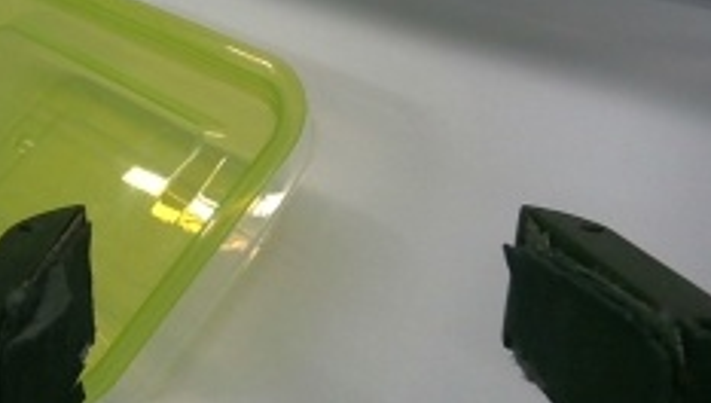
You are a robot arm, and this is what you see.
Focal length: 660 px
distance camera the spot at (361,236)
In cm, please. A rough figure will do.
Depth: 20cm.
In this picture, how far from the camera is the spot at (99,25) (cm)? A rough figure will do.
About 21cm.
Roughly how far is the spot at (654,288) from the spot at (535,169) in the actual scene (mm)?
Looks like 127mm.
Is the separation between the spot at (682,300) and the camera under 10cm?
yep
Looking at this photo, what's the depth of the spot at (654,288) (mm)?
Its depth is about 80mm.
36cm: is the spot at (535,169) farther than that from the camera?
nope
